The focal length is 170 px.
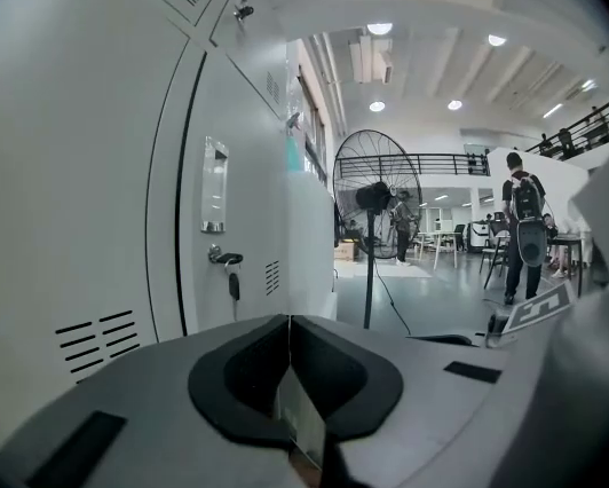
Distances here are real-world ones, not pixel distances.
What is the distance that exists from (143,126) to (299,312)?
48.4 centimetres

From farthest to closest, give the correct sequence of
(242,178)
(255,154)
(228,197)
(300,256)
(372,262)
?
1. (372,262)
2. (300,256)
3. (255,154)
4. (242,178)
5. (228,197)

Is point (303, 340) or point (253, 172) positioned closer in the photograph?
point (303, 340)

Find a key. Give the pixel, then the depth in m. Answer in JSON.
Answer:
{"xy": [231, 258], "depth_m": 0.177}

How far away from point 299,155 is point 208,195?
399 millimetres

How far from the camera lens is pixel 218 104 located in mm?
172

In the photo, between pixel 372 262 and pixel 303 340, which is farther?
pixel 372 262

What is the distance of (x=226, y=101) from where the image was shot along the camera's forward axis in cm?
18.4

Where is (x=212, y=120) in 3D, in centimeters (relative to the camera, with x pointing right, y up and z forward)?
(-11.5, 15.4, 16.7)

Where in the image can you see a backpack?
(524, 226)

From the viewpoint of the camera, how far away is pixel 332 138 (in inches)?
201.49

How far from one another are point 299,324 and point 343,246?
3.974 m

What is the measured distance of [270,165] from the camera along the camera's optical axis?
332mm

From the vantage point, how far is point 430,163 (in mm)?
4321

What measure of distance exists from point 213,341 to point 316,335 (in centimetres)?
5.0

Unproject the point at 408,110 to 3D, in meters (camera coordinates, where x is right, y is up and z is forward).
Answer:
(3.127, 3.803, 3.816)

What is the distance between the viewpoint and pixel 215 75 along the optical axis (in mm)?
155

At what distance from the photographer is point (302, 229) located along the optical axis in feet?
1.472

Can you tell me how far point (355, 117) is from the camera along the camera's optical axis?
492.5 cm
